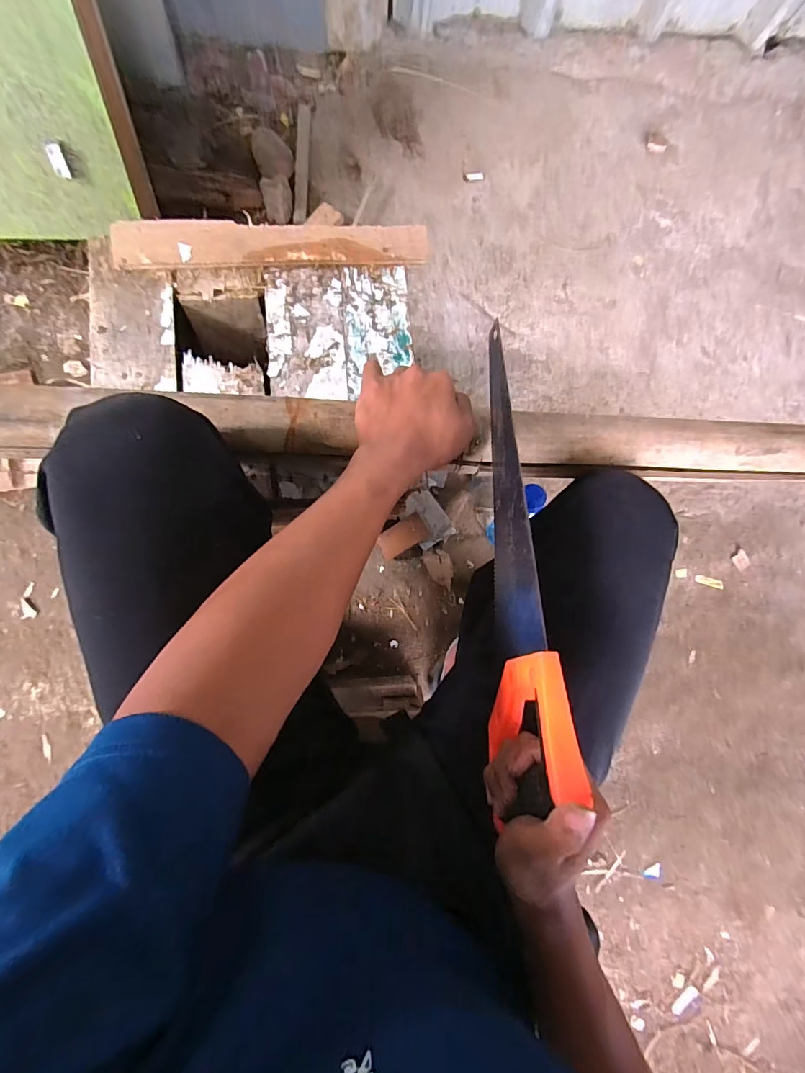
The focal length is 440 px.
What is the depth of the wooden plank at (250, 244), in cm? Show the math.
Opposite edges: (110, 246), (428, 246)
Actual size: about 34.1 cm
Size in the image = 428 - 110 = 318 px
Depth = focal length * actual size / size in the image = 440 * 34.1 / 318 = 47.2 cm
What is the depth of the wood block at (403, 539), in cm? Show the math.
Opposite edges: (380, 550), (423, 524)
Actual size: about 9.1 cm
Size in the image = sqrt((423 - 380)^2 + (550 - 524)^2) = 50 px
Depth = focal length * actual size / size in the image = 440 * 9.1 / 50 = 80.1 cm
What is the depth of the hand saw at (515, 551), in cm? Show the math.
Opposite edges: (492, 324), (590, 810)
Actual size: about 42.7 cm
Size in the image = sqrt((590 - 492)^2 + (810 - 324)^2) = 496 px
Depth = focal length * actual size / size in the image = 440 * 42.7 / 496 = 37.9 cm
